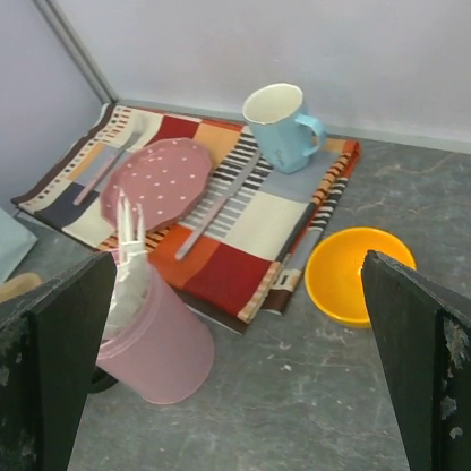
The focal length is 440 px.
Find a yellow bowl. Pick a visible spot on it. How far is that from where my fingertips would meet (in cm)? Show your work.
Where the fingertips would meet: at (237, 262), depth ≈ 14.9 cm
Yellow bowl: at (332, 277), depth ≈ 48.7 cm
Forward = object depth - fingertip depth = 48.7 - 14.9 = 33.8 cm
Right of the fingertips ≈ 9.9 cm
Down from the fingertips ≈ 6.5 cm
Total distance = sqrt(forward^2 + right^2 + down^2) = sqrt(33.8^2 + 9.9^2 + 6.5^2) = 35.8 cm
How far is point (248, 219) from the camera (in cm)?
62.2
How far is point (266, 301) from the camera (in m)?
0.53
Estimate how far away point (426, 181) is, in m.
0.57
